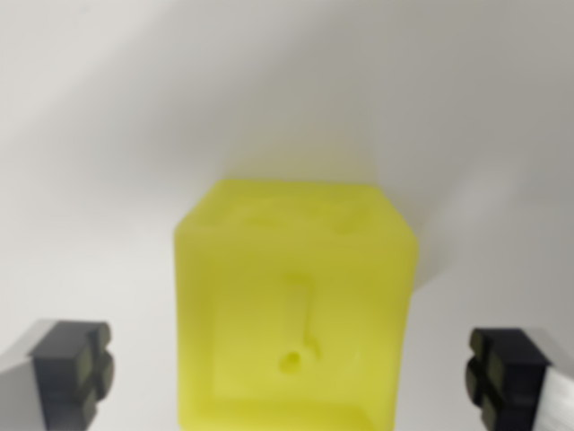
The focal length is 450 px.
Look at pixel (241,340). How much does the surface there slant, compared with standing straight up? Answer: Around 89°
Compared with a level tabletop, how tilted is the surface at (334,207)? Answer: Around 89°
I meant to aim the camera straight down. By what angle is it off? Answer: Around 16°
